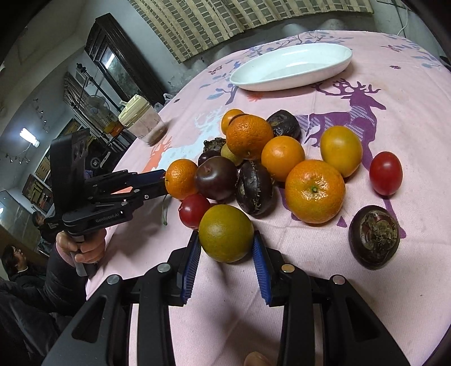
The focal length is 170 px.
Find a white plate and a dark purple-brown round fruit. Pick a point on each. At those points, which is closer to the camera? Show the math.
White plate: at (299, 65), depth ≈ 26.0 cm
Dark purple-brown round fruit: at (216, 177), depth ≈ 14.2 cm
Comparison: 14.2 < 26.0
Answer: dark purple-brown round fruit
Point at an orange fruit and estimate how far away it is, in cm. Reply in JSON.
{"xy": [315, 189], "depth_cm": 9.4}
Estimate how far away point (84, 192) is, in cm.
16.3
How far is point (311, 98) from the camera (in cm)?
18.5
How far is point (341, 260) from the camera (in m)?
0.085
